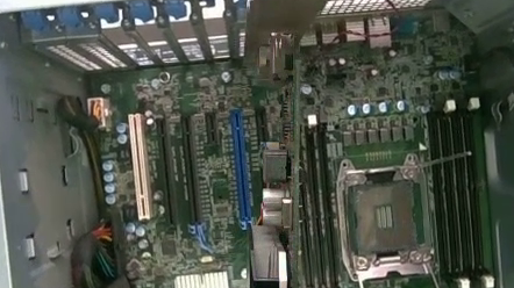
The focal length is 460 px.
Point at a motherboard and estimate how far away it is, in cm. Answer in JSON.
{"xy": [373, 124], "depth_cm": 38.3}
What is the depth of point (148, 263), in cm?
38.2
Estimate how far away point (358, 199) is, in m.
0.38
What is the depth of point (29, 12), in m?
0.25
